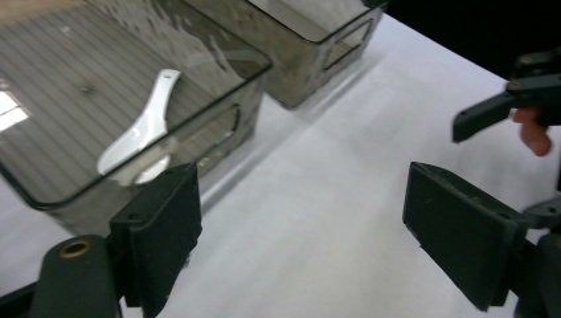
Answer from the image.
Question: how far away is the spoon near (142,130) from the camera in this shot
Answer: I'd say 21.8 centimetres.

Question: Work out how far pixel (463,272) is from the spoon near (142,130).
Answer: approx 21.6 centimetres

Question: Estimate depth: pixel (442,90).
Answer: It's about 35.4 centimetres away.

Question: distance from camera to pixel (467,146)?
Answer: Close to 30.6 centimetres.

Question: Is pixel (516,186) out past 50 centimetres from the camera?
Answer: No

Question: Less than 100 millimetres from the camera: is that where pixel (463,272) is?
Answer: Yes

